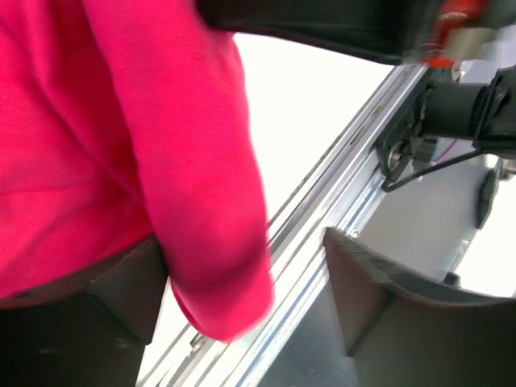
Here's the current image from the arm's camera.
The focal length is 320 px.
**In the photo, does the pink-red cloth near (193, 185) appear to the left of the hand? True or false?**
True

